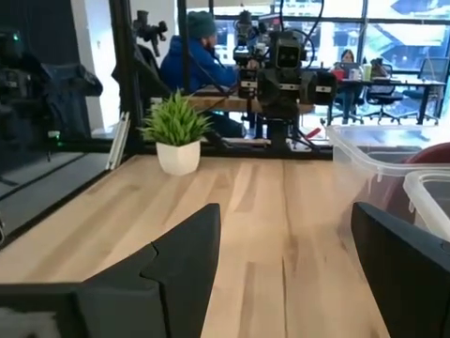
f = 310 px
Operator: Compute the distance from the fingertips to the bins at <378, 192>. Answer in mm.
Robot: About 226 mm.
